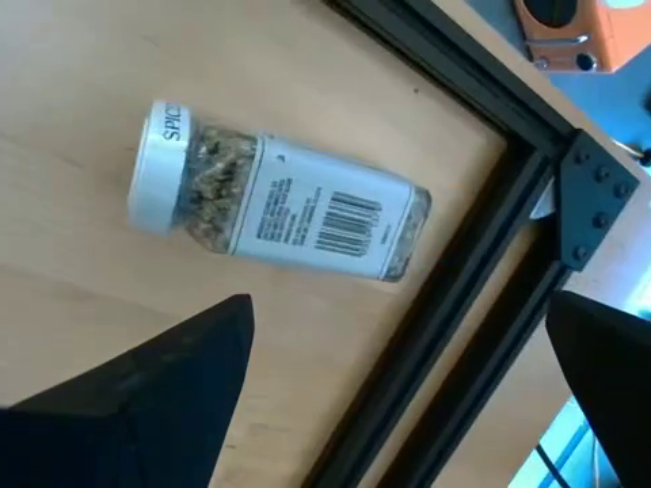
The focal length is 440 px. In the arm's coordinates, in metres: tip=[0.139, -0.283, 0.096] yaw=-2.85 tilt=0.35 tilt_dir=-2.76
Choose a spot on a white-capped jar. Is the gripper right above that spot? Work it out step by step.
White-capped jar: at (277, 210)
Going straight down, the gripper lands at: (328, 245)
Error right in the picture ≈ -0.018 m
Error up in the picture ≈ 0.015 m
Picture right, in the arm's axes = (cos(yaw), sin(yaw)) = (cos(-2.85), sin(-2.85)) = (-0.958, -0.287)
Picture up, in the arm's axes = (-sin(yaw), cos(yaw)) = (0.287, -0.958)
Move = error right × picture right + error up × picture up = -0.018 × (-0.958, -0.287) + 0.015 × (0.287, -0.958) = (0.022, -0.009) m
Target = tip + move = (0.139, -0.283) + (0.022, -0.009) = (0.161, -0.292) m
Distance to move = √(0.022² + (-0.009)²) = 0.024 m
Lined up (within 0.02 m)? 0.024 ≥ 0.02, so no
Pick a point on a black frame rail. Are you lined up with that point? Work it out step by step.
Black frame rail: at (469, 355)
Going straight down, the gripper lands at: (328, 245)
Error right in the picture ≈ 0.100 m
Error up in the picture ≈ -0.096 m
Picture right, in the arm's axes = (cos(yaw), sin(yaw)) = (cos(-2.85), sin(-2.85)) = (-0.958, -0.287)
Picture up, in the arm's axes = (-sin(yaw), cos(yaw)) = (0.287, -0.958)
Move = error right × picture right + error up × picture up = 0.100 × (-0.958, -0.287) + (-0.096) × (0.287, -0.958) = (-0.123, 0.063) m
Target = tip + move = (0.139, -0.283) + (-0.123, 0.063) = (0.016, -0.220) m
Distance to move = √((-0.123)² + 0.063²) = 0.138 m
Lined up (within 0.02 m)? 0.138 ≥ 0.02, so no
